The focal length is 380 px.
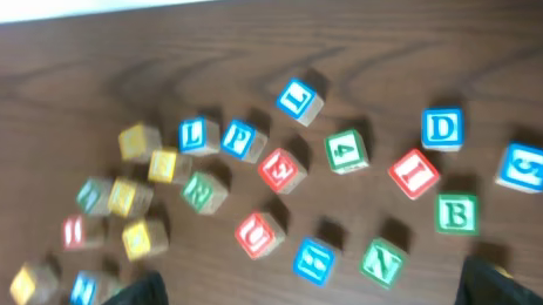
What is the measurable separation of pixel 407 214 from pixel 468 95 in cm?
11.7

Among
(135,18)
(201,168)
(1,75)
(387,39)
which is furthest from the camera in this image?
(1,75)

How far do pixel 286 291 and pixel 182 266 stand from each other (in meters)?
0.12

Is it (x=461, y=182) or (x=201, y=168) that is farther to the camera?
(x=201, y=168)

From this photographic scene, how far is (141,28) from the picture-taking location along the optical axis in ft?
1.59

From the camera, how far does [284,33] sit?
40.4 centimetres

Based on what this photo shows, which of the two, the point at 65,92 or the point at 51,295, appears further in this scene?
the point at 65,92

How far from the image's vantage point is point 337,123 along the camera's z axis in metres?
0.36

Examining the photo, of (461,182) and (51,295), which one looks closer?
(461,182)

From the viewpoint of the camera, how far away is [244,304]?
37.5 cm

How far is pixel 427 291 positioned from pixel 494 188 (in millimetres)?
103

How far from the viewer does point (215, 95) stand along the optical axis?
0.43 metres

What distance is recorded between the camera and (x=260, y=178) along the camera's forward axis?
388 mm

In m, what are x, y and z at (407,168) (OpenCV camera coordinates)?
(0.111, 0.013, 0.302)

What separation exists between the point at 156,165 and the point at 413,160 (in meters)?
0.26

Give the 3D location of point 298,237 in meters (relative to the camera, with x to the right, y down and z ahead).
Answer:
(0.027, 0.082, 0.363)

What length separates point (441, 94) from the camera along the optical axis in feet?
1.08

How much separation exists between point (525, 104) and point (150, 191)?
379 millimetres

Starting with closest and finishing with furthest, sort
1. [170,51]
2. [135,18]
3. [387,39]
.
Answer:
[387,39] < [170,51] < [135,18]

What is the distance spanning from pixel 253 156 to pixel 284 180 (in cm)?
4.9

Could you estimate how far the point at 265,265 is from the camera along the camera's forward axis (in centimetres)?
37.2

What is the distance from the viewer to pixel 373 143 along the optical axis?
347mm

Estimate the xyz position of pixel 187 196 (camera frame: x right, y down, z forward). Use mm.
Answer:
(-82, 44, 385)
